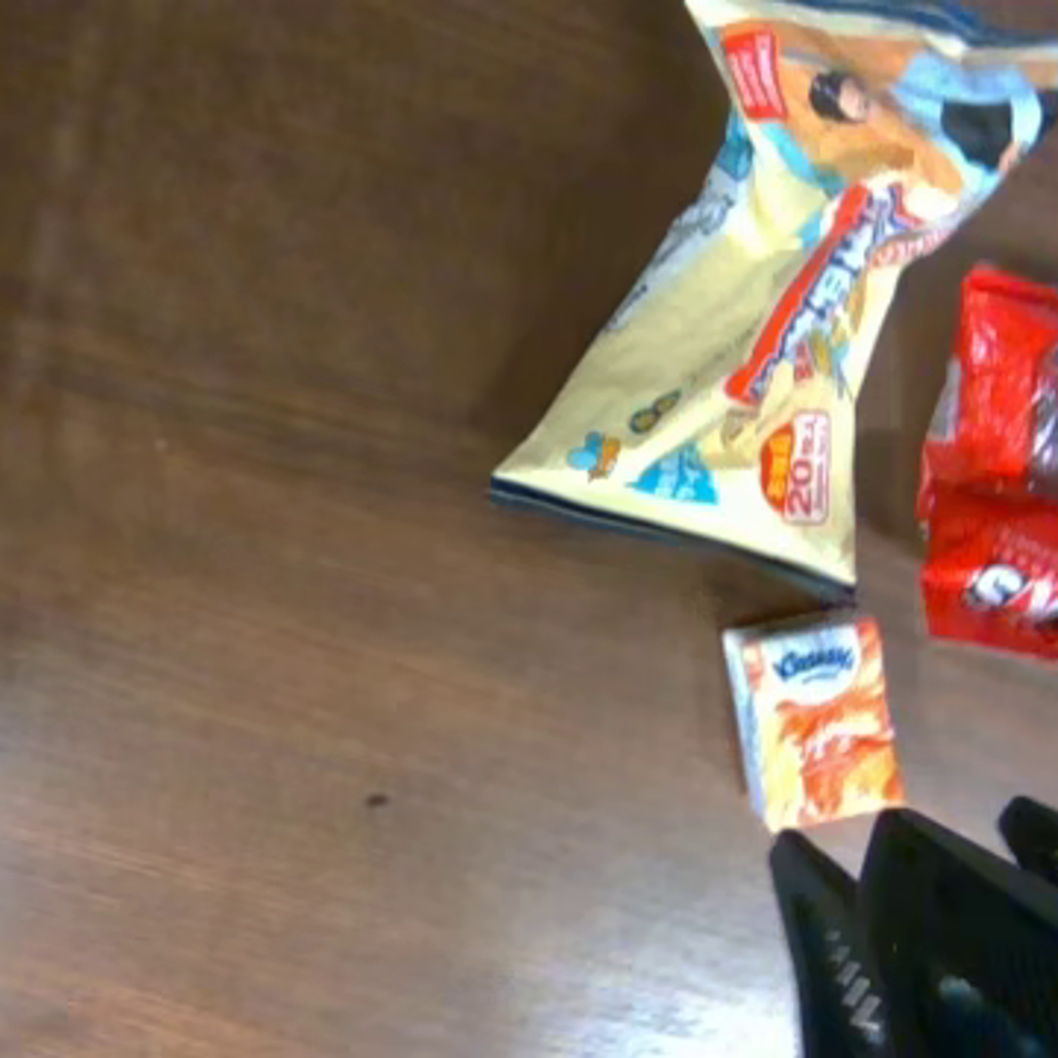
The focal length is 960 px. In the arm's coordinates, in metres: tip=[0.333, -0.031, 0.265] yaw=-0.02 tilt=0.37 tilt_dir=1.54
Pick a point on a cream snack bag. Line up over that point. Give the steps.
Cream snack bag: pixel (897, 101)
Going straight down, the gripper lands at: (391, 559)
Gap right in the picture ≈ 0.143 m
Gap up in the picture ≈ 0.144 m
Picture right, in the arm's axes = (cos(yaw), sin(yaw)) = (cos(-0.02), sin(-0.02)) = (1.000, -0.020)
Picture up, in the arm's axes = (-sin(yaw), cos(yaw)) = (0.020, 1.000)
Move = gap right × picture right + gap up × picture up = 0.143 × (1.000, -0.020) + 0.144 × (0.020, 1.000) = (0.146, 0.141) m
Goal = tip + move = (0.333, -0.031) + (0.146, 0.141) = (0.479, 0.110) m
Distance to move = √(0.146² + 0.141²) = 0.203 m
Lined up already (within 0.02 m)? 0.203 ≥ 0.02, so no
